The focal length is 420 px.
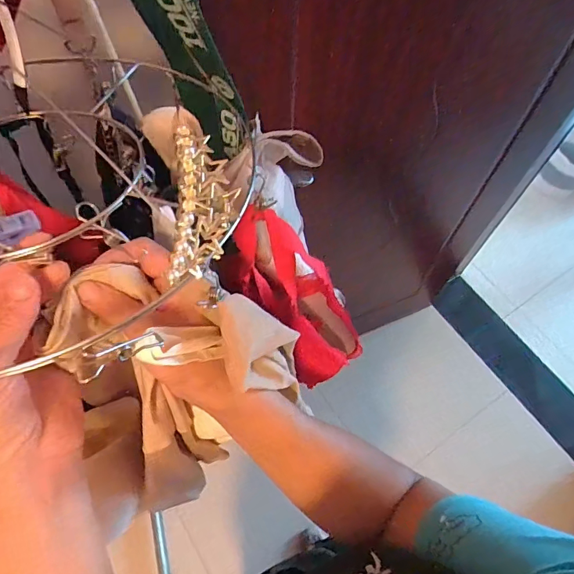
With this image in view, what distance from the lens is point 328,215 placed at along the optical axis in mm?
1499

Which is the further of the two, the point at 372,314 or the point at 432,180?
the point at 372,314

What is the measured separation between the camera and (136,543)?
1.18 metres

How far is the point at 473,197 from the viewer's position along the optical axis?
98.5 centimetres

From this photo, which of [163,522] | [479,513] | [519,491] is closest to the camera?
[479,513]

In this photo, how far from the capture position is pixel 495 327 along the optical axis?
4.719ft

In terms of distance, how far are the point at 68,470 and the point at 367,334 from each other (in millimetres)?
1468

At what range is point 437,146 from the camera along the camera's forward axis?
1025 millimetres

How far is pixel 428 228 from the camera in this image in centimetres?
122.1

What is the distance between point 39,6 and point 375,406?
161.3cm

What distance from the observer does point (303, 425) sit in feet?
1.13

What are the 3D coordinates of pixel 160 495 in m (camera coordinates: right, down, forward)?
(-0.124, 0.205, 0.413)

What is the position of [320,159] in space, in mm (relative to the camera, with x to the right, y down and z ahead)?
(32, -120, 400)

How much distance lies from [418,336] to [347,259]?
0.38 meters

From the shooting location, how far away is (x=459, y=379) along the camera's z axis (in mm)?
1446

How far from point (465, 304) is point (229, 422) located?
139.2 centimetres

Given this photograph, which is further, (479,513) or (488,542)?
(479,513)

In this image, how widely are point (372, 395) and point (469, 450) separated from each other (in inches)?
15.65

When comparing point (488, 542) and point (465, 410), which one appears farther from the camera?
point (465, 410)

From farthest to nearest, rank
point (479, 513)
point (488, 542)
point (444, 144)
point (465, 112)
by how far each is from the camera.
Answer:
point (444, 144) → point (465, 112) → point (479, 513) → point (488, 542)

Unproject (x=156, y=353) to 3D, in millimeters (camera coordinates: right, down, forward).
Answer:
(-70, 36, 229)

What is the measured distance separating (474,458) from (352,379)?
0.52 m

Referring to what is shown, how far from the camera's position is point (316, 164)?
1.318 ft
